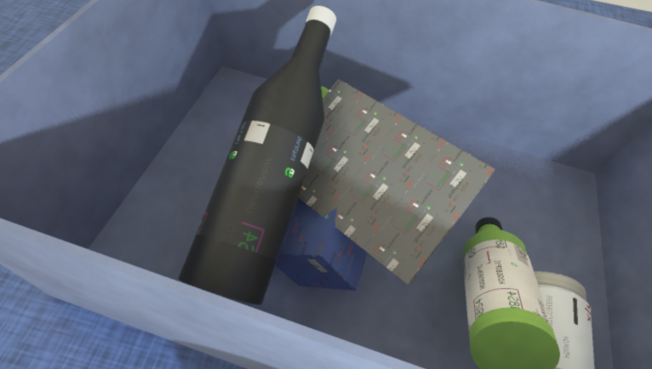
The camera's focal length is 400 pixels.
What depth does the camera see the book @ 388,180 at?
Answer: 38.3 centimetres
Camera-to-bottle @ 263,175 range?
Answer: 34.2 centimetres
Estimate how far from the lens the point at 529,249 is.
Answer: 49.8 centimetres
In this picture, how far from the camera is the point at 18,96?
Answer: 31.3 centimetres
